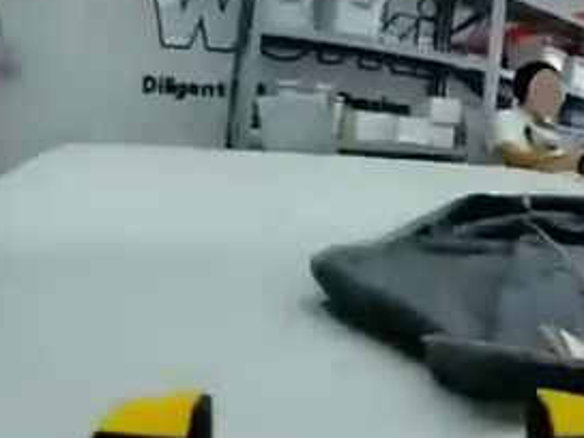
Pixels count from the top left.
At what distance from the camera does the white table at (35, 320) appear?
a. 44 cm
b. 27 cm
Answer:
b
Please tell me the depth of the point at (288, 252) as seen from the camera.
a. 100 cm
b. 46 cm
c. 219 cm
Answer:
b
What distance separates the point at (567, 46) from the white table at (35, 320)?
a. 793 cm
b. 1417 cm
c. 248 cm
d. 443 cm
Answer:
d
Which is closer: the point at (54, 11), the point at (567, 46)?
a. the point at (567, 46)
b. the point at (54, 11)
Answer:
b
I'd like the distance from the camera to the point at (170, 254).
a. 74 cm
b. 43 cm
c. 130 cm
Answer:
b
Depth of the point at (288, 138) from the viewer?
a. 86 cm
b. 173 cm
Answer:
b
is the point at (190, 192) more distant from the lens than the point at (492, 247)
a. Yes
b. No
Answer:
a
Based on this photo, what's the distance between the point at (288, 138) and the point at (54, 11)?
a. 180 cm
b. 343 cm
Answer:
a
